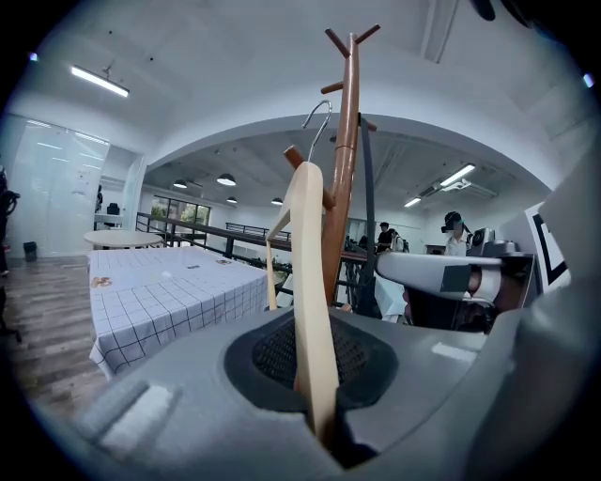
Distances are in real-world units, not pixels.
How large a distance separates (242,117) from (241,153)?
2805 millimetres

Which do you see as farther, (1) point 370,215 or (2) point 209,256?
(2) point 209,256

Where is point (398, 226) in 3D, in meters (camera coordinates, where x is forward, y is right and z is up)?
(4.790, 3.702, 0.404)

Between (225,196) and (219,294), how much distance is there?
255.02 inches

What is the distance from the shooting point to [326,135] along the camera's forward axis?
2.38 metres

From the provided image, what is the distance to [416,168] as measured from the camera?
2.93 m

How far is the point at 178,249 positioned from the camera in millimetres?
1103

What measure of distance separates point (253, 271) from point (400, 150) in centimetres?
382.0

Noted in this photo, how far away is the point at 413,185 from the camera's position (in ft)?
12.11

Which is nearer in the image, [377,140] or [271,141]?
[377,140]

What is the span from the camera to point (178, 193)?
459.2cm

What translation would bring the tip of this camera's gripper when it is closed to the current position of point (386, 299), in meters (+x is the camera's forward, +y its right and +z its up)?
(0.769, 0.598, -0.391)

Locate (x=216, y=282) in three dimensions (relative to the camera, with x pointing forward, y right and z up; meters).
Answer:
(0.681, -0.464, -0.244)

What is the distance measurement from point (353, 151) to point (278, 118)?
142.8 centimetres

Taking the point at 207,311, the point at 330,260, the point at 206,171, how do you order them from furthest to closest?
the point at 206,171
the point at 207,311
the point at 330,260

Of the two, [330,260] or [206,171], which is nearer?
[330,260]

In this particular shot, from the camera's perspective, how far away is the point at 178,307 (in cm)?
38.9

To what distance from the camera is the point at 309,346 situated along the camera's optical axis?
0.07m

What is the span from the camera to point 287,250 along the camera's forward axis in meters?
1.11

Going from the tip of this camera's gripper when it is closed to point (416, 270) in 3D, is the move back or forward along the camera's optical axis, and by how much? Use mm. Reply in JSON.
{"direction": "back", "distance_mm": 20}

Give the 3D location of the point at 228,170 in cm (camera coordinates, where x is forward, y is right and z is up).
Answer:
(442.9, -260.2, 238.6)

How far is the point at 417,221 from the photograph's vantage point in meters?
4.57

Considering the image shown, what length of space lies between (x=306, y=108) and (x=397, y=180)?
4.09m

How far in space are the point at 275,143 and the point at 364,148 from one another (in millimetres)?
3896

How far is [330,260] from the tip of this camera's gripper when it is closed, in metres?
0.08

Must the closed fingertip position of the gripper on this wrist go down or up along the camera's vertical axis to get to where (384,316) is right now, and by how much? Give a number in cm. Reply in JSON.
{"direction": "down", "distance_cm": 45.6}

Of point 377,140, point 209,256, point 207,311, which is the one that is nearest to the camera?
point 207,311
